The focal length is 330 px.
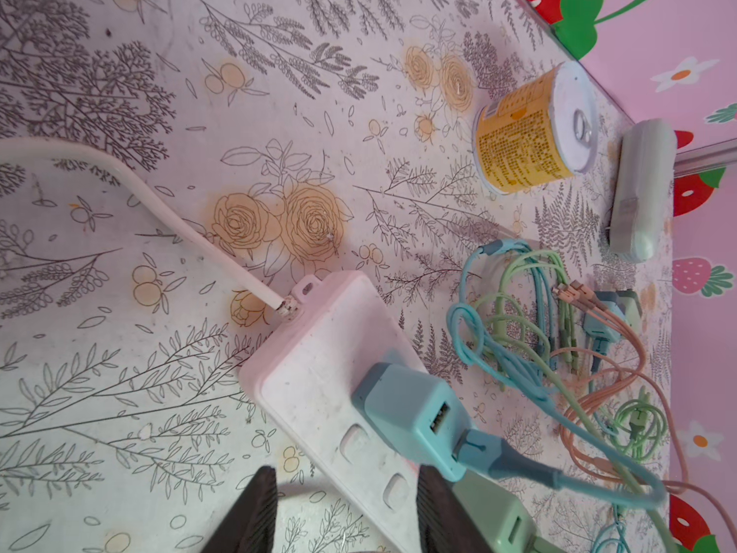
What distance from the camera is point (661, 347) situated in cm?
58.8

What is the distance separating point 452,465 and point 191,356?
12.4cm

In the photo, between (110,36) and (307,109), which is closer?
(110,36)

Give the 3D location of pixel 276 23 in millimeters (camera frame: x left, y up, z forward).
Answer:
(50, 126, 181)

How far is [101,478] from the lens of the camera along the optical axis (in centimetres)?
12.4

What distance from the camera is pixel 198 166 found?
153mm

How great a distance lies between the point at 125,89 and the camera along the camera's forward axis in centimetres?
13.7

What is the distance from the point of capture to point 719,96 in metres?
0.522

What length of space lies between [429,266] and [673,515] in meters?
0.787

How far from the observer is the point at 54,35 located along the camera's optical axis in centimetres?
12.5

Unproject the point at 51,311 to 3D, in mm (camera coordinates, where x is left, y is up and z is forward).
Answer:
(121, -12, 118)

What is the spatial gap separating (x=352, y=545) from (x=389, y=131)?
24.7 cm

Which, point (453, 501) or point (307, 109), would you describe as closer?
point (453, 501)

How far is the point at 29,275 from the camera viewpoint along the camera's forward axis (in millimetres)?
115

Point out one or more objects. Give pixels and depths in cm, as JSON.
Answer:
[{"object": "blue charger", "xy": [413, 419], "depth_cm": 12.9}, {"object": "yellow can", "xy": [524, 137], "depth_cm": 25.0}]

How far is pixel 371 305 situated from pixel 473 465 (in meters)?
0.080

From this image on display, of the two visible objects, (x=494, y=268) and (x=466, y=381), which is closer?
(x=466, y=381)

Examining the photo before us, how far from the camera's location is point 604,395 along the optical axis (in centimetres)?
35.0
